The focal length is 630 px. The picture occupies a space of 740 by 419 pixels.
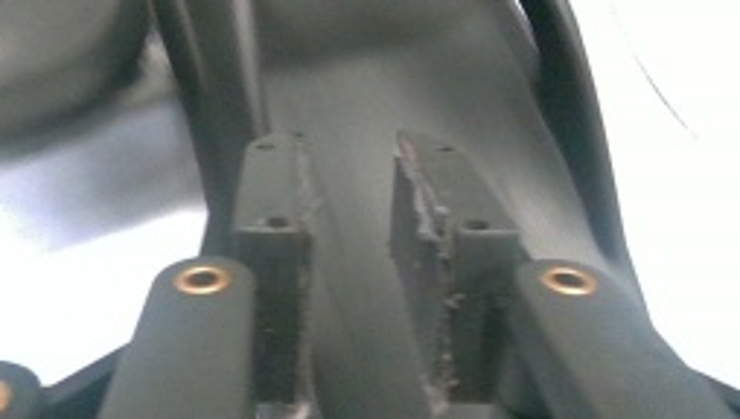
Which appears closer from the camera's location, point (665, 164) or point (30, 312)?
point (30, 312)

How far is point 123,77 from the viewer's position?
15.9cm

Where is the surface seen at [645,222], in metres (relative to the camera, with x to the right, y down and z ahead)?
(0.081, 0.004, 0.196)

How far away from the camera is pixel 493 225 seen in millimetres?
83

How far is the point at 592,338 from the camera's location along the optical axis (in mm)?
66

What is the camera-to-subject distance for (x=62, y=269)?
15.2cm

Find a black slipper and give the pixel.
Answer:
(391, 65)

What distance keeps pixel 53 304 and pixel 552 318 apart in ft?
0.404

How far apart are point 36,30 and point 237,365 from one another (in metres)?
0.130

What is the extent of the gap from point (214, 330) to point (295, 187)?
0.103 feet

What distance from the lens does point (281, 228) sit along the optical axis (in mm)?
82

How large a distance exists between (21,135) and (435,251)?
0.363 ft

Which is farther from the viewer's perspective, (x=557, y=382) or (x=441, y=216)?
(x=441, y=216)

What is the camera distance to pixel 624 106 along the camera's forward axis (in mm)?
226

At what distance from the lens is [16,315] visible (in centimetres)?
14.3

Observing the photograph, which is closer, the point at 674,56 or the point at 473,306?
the point at 473,306

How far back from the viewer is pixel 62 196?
16.4 centimetres

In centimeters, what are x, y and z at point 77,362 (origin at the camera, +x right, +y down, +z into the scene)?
(-6.7, 3.5, 14.0)
